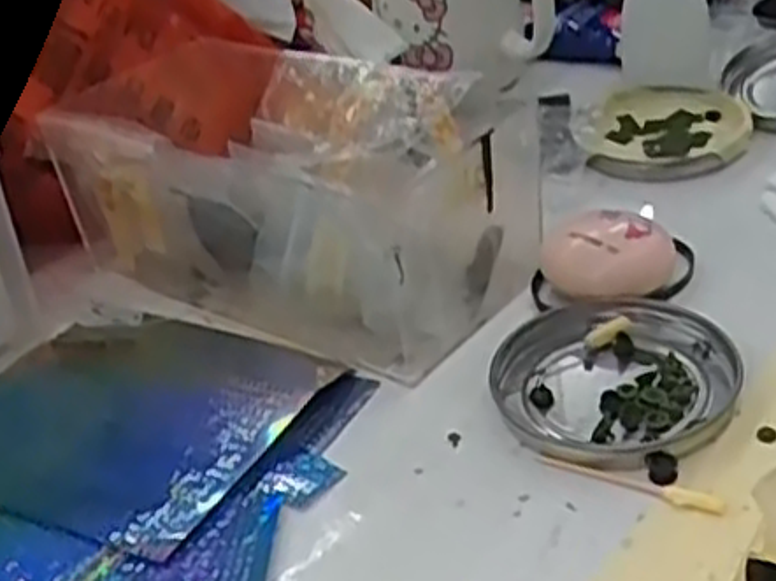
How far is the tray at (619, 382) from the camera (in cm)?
36.7
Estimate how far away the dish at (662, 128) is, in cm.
52.0
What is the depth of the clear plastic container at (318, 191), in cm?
43.9
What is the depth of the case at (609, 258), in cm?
41.4
